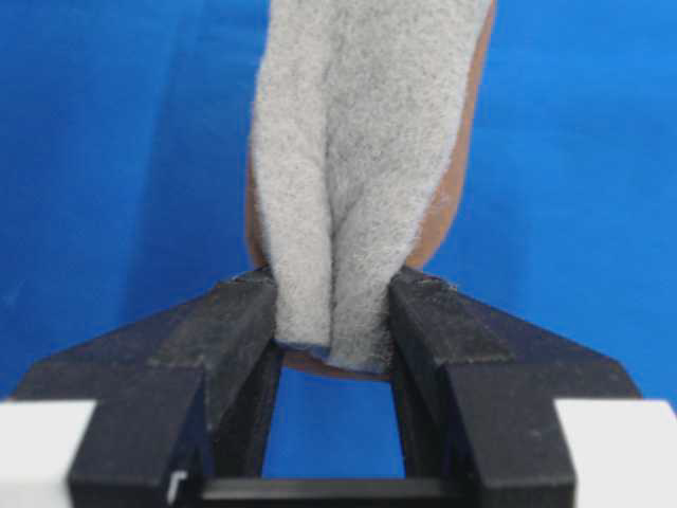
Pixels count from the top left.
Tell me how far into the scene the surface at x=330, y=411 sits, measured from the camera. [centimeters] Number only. 19
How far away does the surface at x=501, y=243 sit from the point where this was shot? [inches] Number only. 8
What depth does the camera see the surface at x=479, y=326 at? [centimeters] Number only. 11
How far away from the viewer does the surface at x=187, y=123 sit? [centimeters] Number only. 23
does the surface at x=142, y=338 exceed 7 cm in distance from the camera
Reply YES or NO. YES
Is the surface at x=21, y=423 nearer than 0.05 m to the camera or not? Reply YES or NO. NO
